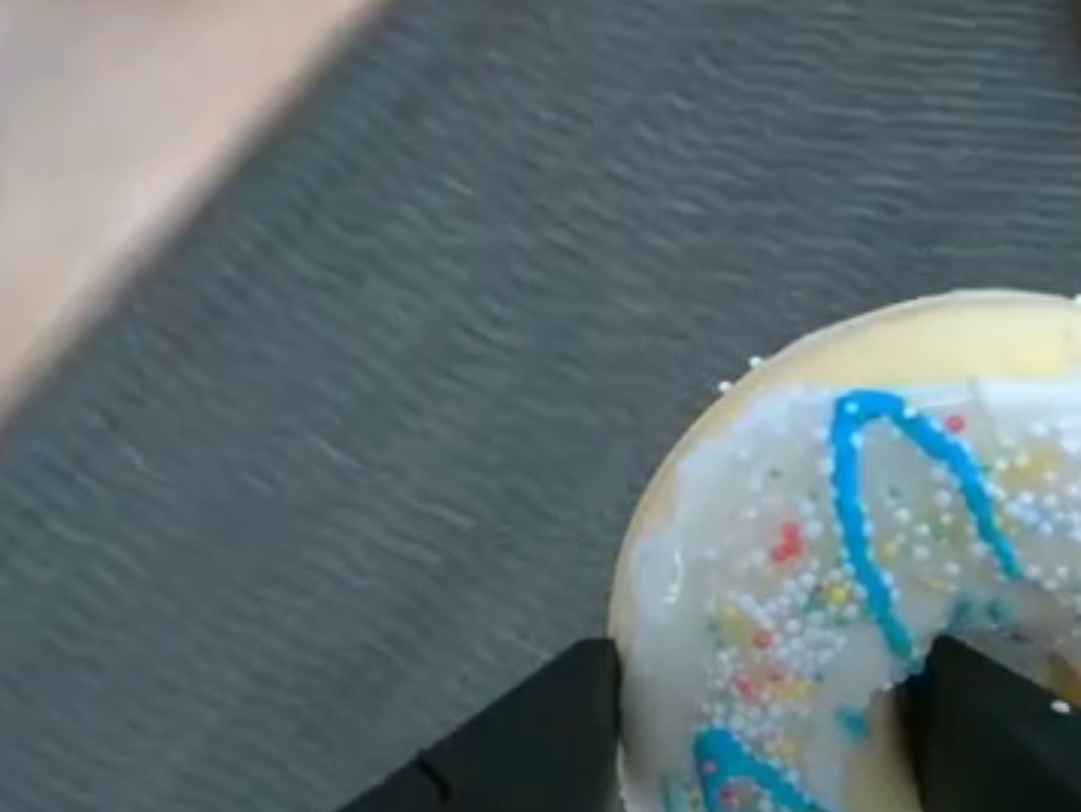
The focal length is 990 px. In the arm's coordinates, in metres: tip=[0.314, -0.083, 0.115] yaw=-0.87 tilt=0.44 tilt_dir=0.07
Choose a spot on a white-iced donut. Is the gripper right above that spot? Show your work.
White-iced donut: at (1037, 643)
Spot straight below the gripper: (772, 688)
Error right in the image ≈ 0.019 m
Error up in the image ≈ 0.007 m
Image right, in the arm's axes = (cos(yaw), sin(yaw)) = (cos(-0.87), sin(-0.87)) = (0.645, -0.764)
Image up, in the arm's axes = (-sin(yaw), cos(yaw)) = (0.764, 0.645)
Move = error right × image right + error up × image up = 0.019 × (0.645, -0.764) + 0.007 × (0.764, 0.645) = (0.018, -0.010) m
Target = tip + move = (0.314, -0.083) + (0.018, -0.010) = (0.332, -0.093) m
Length of the move = √(0.018² + (-0.010)²) = 0.021 m
Lined up (within 0.02 m)? 0.021 ≥ 0.02, so no
